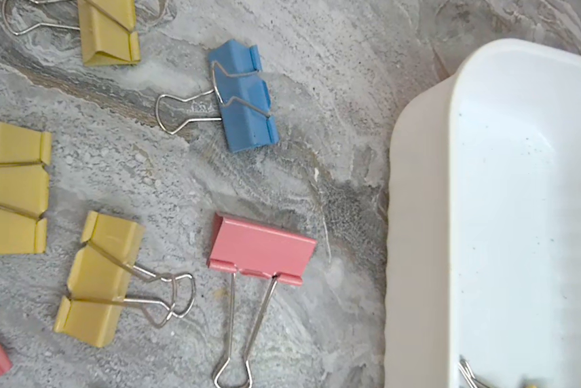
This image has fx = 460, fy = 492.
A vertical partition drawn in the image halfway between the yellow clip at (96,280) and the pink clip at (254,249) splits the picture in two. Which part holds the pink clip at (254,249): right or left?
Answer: right
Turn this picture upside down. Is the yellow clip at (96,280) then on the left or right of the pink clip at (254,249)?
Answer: right
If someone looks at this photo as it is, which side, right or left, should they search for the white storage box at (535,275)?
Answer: right
